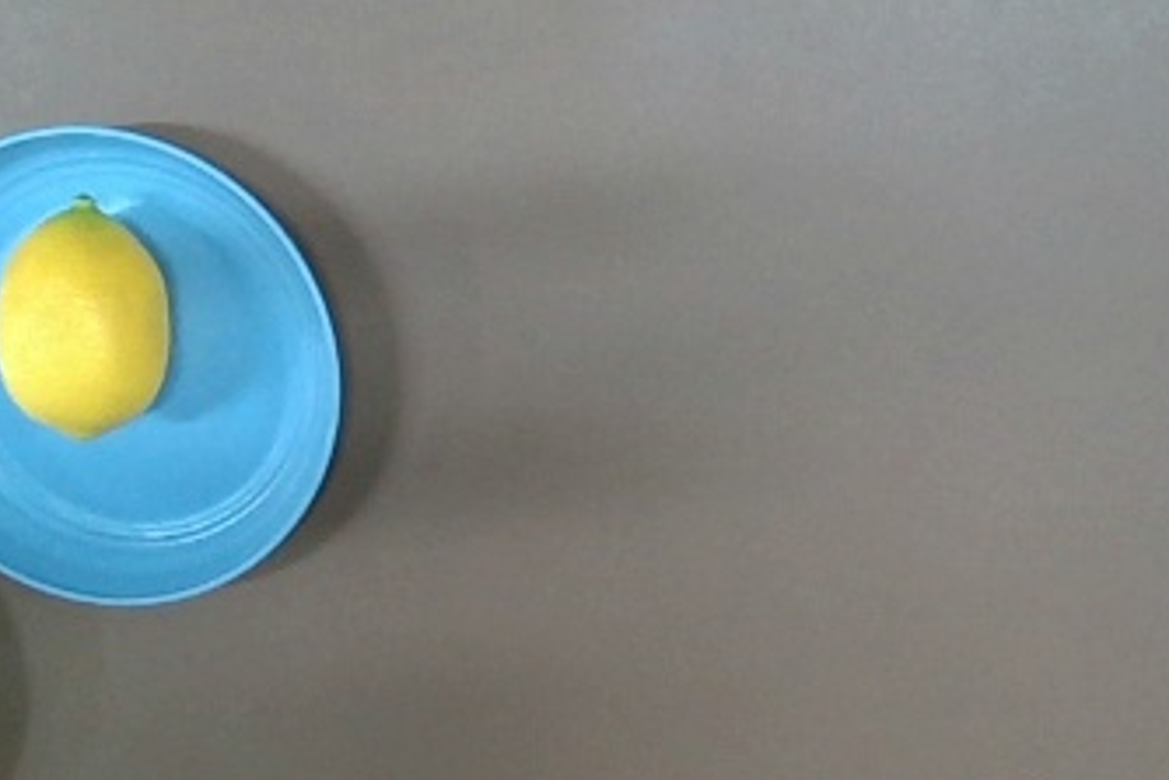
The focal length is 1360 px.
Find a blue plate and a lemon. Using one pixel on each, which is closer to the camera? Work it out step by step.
Blue plate: pixel (152, 512), depth ≈ 56.7 cm
Lemon: pixel (82, 313), depth ≈ 49.6 cm
Compare the depths: 49.6 < 56.7
Answer: lemon
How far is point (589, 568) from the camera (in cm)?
56.8
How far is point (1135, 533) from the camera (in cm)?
54.7
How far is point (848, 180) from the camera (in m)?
0.527
